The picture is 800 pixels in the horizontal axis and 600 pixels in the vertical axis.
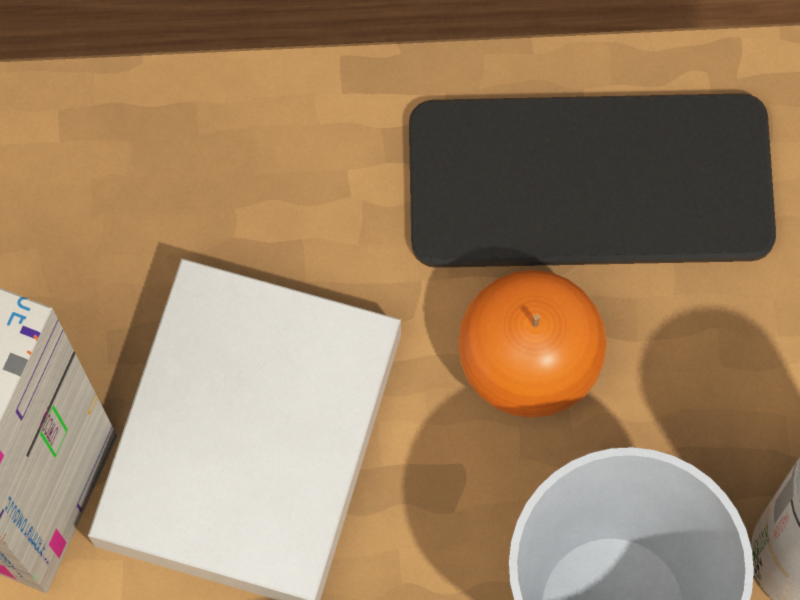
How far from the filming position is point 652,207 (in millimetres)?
1012

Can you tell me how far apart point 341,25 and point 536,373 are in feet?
3.319

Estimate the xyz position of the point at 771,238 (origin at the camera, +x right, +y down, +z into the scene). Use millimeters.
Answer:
(158, -26, 1008)

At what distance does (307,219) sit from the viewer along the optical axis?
1021mm

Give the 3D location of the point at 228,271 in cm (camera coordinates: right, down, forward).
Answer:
(-7.3, -1.2, 101.4)

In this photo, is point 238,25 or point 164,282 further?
point 238,25

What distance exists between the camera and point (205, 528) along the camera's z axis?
3.137ft

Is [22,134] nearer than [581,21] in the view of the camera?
Yes

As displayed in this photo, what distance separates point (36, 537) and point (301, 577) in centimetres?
10.8

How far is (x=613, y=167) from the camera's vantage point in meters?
1.018

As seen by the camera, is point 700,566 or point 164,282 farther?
point 164,282

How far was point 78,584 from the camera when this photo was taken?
0.974 meters

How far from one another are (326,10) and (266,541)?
3.367 feet

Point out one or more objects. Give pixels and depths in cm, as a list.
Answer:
- phone (591, 180): 101.6 cm

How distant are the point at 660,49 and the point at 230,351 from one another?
23.5 centimetres

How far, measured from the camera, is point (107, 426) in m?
0.967

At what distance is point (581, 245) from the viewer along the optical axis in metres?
1.007

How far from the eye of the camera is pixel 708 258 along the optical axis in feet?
3.303
